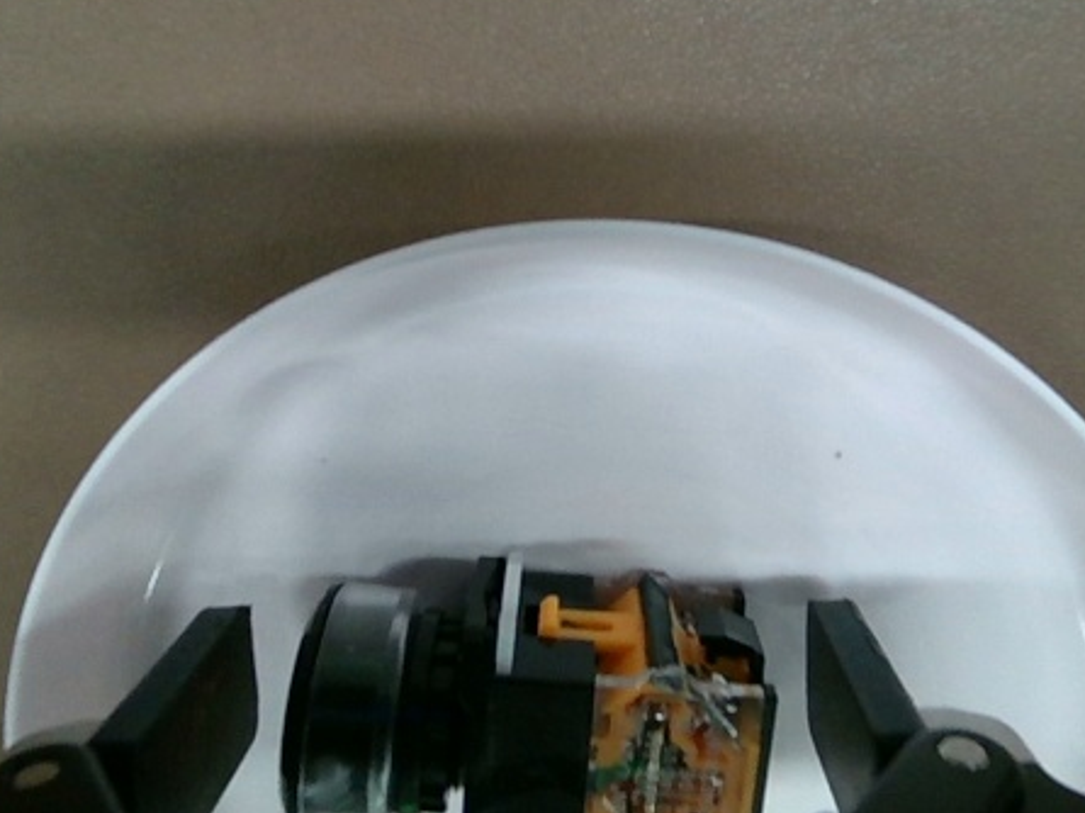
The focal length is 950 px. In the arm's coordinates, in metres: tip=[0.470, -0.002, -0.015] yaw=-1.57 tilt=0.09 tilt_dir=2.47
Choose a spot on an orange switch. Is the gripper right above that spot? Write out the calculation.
Orange switch: at (541, 726)
Spot straight below the gripper: (529, 621)
Error right in the picture: about 0.006 m
Error up in the picture: about 0.005 m, ignoring height (the point only appears below the landing spot because of the viewpoint)
Picture right, in the arm's axes = (cos(yaw), sin(yaw)) = (cos(-1.57), sin(-1.57)) = (0.001, -1.000)
Picture up, in the arm's axes = (-sin(yaw), cos(yaw)) = (1.000, 0.001)
Move = error right * picture right + error up * picture up = 0.006 * (0.001, -1.000) + 0.005 * (1.000, 0.001) = (0.005, -0.006) m
New position = tip + move = (0.470, -0.002) + (0.005, -0.006) = (0.475, -0.008) m
Length of the move = sqrt(0.005^2 + (-0.006)^2) = 0.008 m
Lined up (within 0.02 m)? 0.008 < 0.02, so yes
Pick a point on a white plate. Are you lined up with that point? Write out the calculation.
White plate: at (611, 397)
Spot straight below the gripper: (529, 621)
Error right in the picture: about 0.015 m
Error up in the picture: about 0.043 m
Picture right, in the arm's axes = (cos(yaw), sin(yaw)) = (cos(-1.57), sin(-1.57)) = (0.001, -1.000)
Picture up, in the arm's axes = (-sin(yaw), cos(yaw)) = (1.000, 0.001)
Move = error right * picture right + error up * picture up = 0.015 * (0.001, -1.000) + 0.043 * (1.000, 0.001) = (0.043, -0.015) m
New position = tip + move = (0.470, -0.002) + (0.043, -0.015) = (0.513, -0.017) m
Length of the move = sqrt(0.043^2 + (-0.015)^2) = 0.046 m
Lined up (within 0.02 m)? 0.046 >= 0.02, so no
